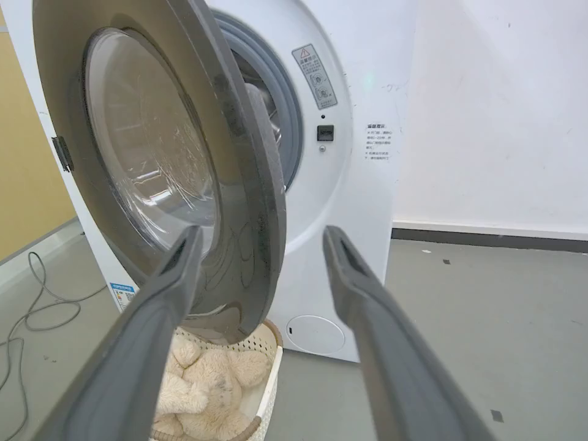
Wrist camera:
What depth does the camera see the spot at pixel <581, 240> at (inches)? Its depth is about 35.6 in.
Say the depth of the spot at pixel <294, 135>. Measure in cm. 42.2 cm.
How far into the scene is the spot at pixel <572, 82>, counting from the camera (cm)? It's roughly 73.3 cm from the lens.
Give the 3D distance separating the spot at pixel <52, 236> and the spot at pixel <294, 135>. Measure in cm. The distance is about 110.5 cm.
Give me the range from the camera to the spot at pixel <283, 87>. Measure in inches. Close to 15.5 in.
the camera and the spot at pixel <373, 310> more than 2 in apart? Yes
